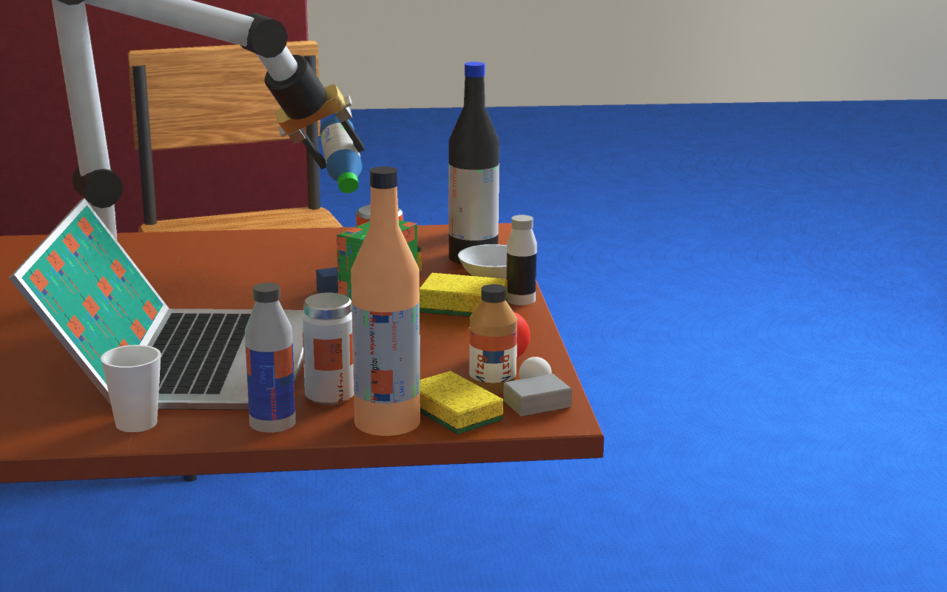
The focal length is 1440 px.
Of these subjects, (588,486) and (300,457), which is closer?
(300,457)

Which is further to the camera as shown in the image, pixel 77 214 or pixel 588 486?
pixel 588 486

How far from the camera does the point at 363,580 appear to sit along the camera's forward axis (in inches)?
106.83

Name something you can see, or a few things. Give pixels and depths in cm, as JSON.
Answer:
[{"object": "bottle", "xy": [269, 362], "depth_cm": 161.4}]

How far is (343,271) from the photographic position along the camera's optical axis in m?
1.807

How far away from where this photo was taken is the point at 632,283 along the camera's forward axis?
4.277 metres

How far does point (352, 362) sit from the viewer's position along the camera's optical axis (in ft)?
5.613

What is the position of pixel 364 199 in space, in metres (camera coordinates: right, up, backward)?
(-0.384, 0.340, -5.074)

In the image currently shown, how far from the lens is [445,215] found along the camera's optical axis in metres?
4.898

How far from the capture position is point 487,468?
3.146 metres

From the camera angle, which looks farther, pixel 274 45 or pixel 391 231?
pixel 274 45

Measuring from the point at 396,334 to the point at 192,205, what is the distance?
2151 mm

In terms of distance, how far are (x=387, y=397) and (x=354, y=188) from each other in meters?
0.593

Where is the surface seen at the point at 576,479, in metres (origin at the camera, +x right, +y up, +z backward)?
(0.222, -0.394, -3.103)

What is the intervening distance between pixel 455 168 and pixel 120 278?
0.536 meters

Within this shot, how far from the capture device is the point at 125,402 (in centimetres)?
162.4

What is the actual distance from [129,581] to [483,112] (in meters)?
1.186

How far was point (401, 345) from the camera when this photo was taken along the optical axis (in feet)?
5.264
